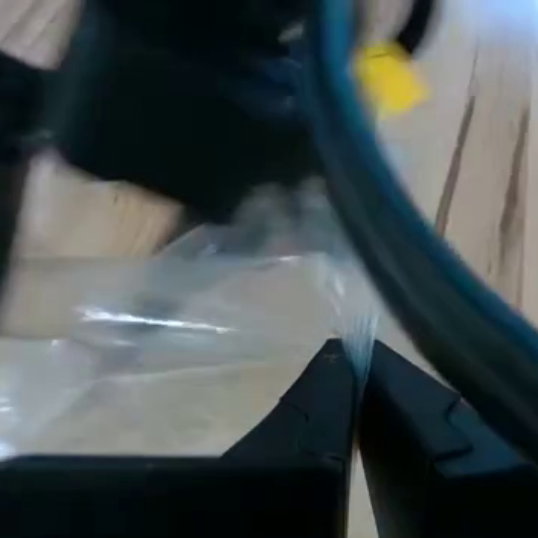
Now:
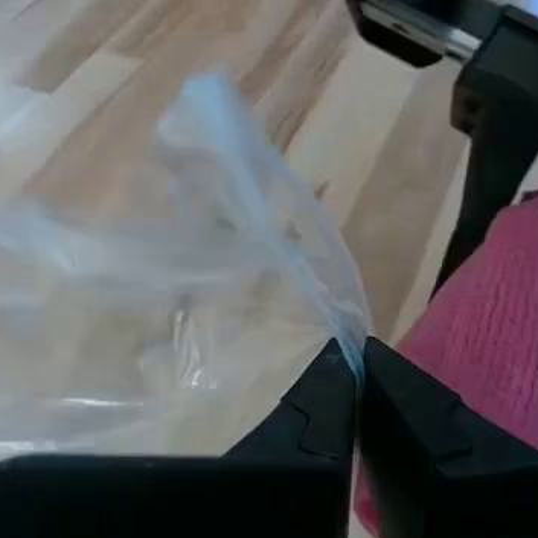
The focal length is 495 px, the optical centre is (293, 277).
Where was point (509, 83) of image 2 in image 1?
moved
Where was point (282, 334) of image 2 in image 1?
[252, 270]
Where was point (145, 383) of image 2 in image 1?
[148, 337]
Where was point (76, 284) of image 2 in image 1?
[80, 277]
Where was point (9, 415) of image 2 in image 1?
[45, 387]
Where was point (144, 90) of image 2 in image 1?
hidden
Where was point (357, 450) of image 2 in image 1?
on the gripper
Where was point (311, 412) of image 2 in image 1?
on the gripper
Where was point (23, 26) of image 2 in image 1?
hidden
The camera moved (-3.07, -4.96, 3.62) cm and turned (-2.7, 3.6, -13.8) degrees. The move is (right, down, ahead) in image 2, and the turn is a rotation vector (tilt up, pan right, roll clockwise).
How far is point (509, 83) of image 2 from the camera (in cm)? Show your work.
Same point in image 1: it moved, so can't triangulate
Estimated depth ~ 12.8 cm
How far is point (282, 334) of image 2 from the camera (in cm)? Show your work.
Same point in image 1: (252, 270)
Lens distortion: small
With the camera's turn undone = (252, 270) rotated by (2.7, -3.6, 13.8) degrees = (226, 233)
Shift in y = 233 - 334 = -101 px
Pixels from centre = 233 - 277 = -44 px
Depth = (focal length * move down - pixels from centre * move ahead) / shift = (495 * (-4.96) - (-44) * 3.62) / (-101) = (-2455.2 - (-159.28)) / (-101) = -2295.92 / (-101) = 22.7 cm
